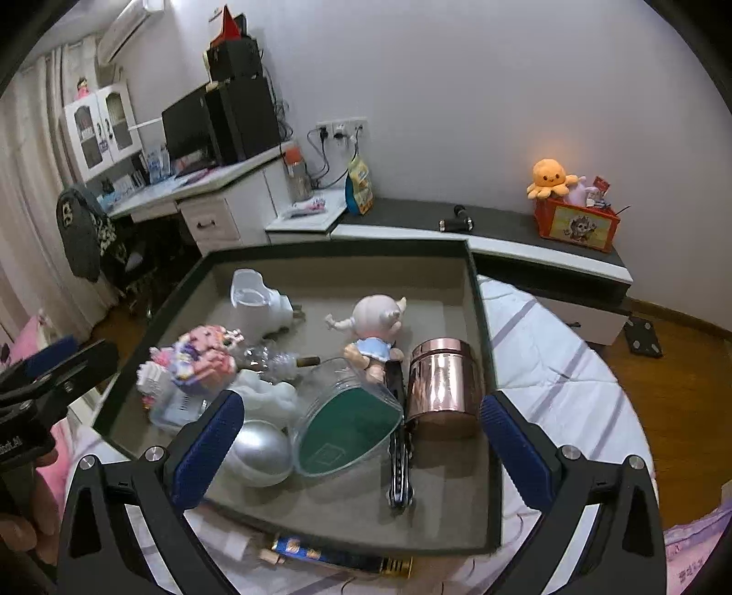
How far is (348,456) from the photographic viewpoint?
0.150 metres

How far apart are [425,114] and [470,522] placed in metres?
1.212

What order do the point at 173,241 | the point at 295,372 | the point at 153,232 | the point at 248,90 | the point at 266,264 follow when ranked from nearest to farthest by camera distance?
the point at 295,372 < the point at 266,264 < the point at 248,90 < the point at 153,232 < the point at 173,241

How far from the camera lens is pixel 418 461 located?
0.517 feet

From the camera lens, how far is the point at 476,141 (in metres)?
0.897

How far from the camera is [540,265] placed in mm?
786

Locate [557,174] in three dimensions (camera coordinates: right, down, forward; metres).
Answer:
(0.692, -0.490, 0.721)

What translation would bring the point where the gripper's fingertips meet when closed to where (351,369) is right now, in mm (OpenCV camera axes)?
(-6, -6, 23)

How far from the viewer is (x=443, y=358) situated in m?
0.162

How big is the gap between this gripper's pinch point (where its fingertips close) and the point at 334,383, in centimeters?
1.8

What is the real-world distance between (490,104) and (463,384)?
3.704ft

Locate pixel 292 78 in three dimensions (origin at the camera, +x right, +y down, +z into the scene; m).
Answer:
(-0.307, -1.064, 0.918)

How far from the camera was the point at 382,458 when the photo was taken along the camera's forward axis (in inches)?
6.40

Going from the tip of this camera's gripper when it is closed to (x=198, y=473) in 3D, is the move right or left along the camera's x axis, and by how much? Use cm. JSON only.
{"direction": "left", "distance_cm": 5.1}

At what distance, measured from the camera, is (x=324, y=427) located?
136 mm

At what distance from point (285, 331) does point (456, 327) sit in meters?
0.153

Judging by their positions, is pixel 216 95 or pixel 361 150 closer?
pixel 216 95

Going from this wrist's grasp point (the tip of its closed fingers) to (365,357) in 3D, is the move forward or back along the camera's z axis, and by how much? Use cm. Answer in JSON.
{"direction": "forward", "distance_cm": 5.0}

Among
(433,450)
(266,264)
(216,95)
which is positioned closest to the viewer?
(433,450)

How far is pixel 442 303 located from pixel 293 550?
0.230 m

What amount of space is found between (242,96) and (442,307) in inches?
46.40

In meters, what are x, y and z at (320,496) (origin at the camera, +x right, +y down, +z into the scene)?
(-0.024, 0.113, 0.148)

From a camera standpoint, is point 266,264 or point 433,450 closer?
point 433,450

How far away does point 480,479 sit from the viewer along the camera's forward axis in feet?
0.413

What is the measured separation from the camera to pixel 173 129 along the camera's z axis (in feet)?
3.544

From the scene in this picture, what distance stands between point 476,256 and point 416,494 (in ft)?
2.824
